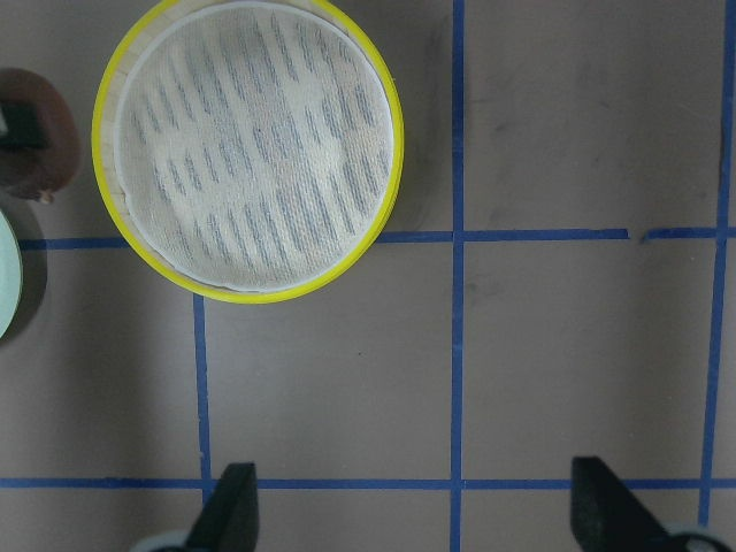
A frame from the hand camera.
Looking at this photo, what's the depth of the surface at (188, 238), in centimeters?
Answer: 40.8 cm.
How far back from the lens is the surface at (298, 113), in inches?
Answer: 15.6 in.
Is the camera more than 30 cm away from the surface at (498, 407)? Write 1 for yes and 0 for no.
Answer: 1
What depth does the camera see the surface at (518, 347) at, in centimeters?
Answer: 49.8 cm.
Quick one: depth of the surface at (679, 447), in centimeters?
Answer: 50.4 cm.
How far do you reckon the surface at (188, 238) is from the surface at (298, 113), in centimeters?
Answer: 12.7 cm.
